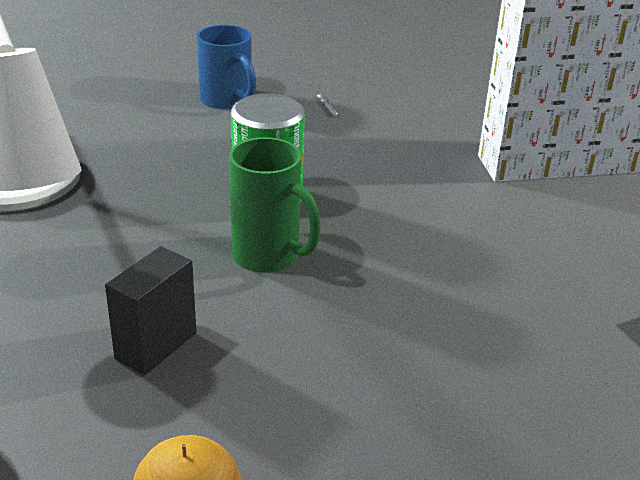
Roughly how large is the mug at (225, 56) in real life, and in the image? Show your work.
Actual size ≈ 10.7 cm
Endpoints: (224, 25), (228, 108)
Apparent size = √((228 - 224)² + (108 - 25)²) = 83 px
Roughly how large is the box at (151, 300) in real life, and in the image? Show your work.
Actual size ≈ 9.2 cm
Endpoints: (146, 256), (159, 363)
Apparent size = √((159 - 146)² + (363 - 256)²) = 108 px
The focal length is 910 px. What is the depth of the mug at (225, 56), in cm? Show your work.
Depth = focal length × actual size / apparent size = 910 × 10.7 / 83 = 117.3 cm
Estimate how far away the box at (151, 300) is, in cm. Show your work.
Depth = focal length × actual size / apparent size = 910 × 9.2 / 108 = 77.5 cm
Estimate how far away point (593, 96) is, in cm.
98.3
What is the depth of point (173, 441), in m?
0.613
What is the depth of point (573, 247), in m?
0.927
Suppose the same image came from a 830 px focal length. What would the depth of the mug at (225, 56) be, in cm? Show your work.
Depth = focal length × actual size / apparent size = 830 × 10.7 / 83 = 107.0 cm
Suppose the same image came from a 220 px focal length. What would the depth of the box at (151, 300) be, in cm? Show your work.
Depth = focal length × actual size / apparent size = 220 × 9.2 / 108 = 18.7 cm
